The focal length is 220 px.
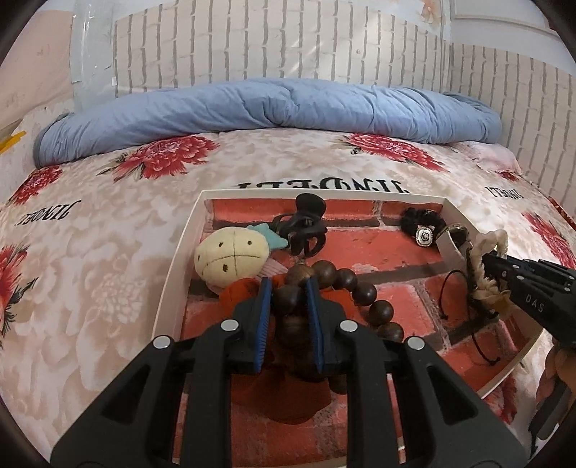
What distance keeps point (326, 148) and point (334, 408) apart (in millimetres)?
471

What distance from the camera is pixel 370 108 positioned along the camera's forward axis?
0.581 m

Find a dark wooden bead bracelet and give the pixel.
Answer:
[363, 291]

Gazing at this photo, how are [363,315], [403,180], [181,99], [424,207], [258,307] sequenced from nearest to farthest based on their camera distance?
[258,307] → [363,315] → [424,207] → [403,180] → [181,99]

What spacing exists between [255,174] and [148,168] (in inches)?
8.80

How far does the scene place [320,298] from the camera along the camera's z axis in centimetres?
9.6

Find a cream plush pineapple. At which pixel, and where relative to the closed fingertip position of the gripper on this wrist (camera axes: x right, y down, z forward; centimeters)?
(230,256), offset (-3.7, -1.7, 1.1)

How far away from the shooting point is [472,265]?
0.141 meters

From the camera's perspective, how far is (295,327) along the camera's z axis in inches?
3.98

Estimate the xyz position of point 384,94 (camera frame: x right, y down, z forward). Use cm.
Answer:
(34.8, -48.7, 63.9)

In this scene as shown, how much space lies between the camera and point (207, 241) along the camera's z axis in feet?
0.502

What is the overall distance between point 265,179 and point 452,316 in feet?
0.975

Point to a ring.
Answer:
(424, 235)

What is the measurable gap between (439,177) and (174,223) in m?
0.479

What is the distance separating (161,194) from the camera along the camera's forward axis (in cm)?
28.6

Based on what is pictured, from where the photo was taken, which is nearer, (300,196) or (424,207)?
(300,196)

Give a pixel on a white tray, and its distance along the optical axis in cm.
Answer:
(194, 230), 19.2 cm

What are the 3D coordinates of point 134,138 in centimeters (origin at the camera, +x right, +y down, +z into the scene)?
(-43.7, -25.9, 48.5)

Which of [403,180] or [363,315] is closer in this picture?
[363,315]

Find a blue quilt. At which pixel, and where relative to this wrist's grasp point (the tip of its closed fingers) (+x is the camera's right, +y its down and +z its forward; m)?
(270,108), offset (-0.048, -0.364, 0.411)

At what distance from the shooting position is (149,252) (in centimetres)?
19.3

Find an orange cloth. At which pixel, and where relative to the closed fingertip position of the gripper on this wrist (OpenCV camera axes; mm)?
[241,291], offset (-25, -1, -14)

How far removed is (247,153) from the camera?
1.365 feet
